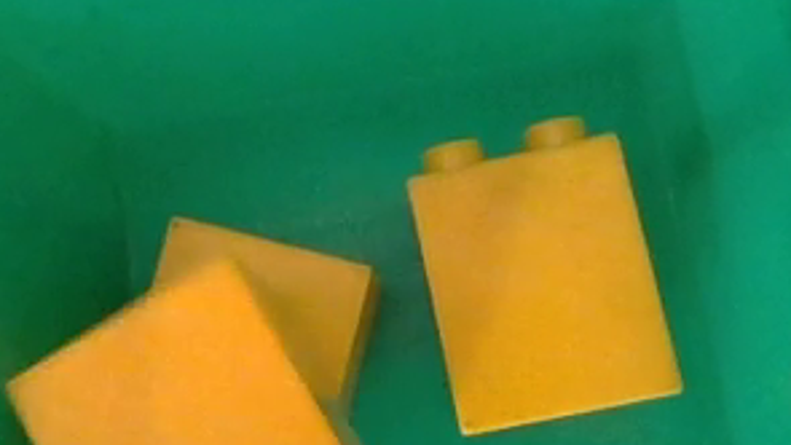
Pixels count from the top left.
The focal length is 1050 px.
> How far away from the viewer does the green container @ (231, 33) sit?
15.0 centimeters
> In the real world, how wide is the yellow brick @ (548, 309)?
3.1 centimeters
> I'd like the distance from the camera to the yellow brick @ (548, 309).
15.0 centimeters
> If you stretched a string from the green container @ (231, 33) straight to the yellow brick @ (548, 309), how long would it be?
6.0 centimeters
